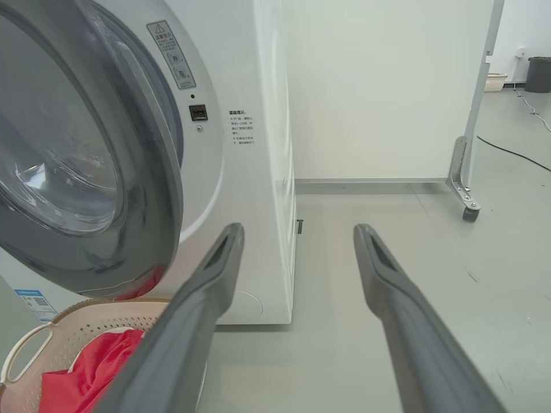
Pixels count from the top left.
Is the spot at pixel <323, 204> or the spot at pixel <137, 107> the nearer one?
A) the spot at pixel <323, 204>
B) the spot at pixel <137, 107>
B)
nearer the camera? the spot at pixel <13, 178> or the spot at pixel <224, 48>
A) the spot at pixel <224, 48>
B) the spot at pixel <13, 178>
A)
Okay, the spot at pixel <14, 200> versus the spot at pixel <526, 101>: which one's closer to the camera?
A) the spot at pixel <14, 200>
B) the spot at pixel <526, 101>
A)
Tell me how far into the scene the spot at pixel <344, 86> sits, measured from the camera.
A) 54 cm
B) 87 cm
B)
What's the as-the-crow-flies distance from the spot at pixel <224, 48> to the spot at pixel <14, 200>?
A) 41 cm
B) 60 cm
A)
